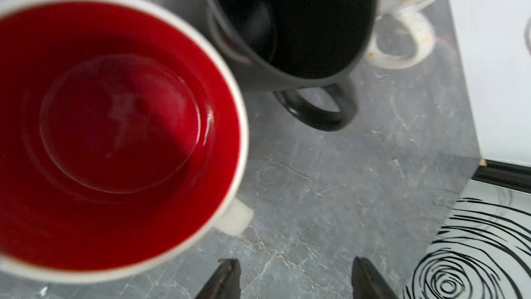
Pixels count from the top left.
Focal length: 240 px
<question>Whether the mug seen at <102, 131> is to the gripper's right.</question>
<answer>nope</answer>
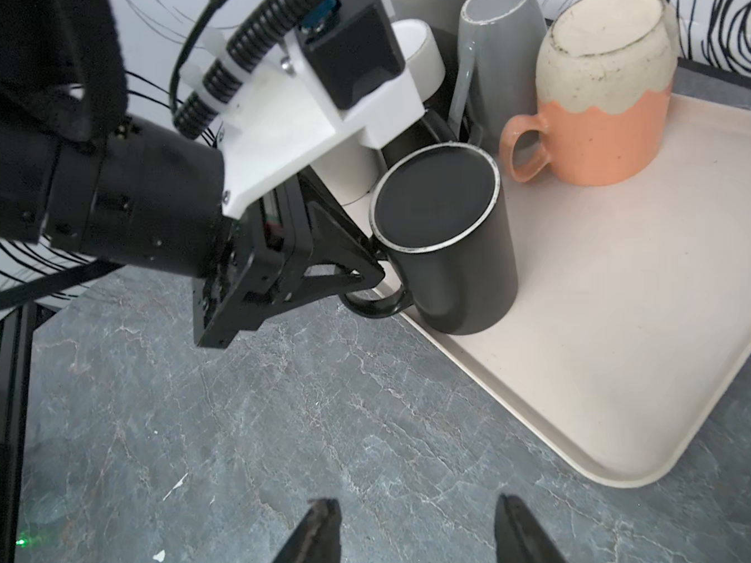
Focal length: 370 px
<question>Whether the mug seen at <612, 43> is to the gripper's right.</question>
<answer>yep</answer>
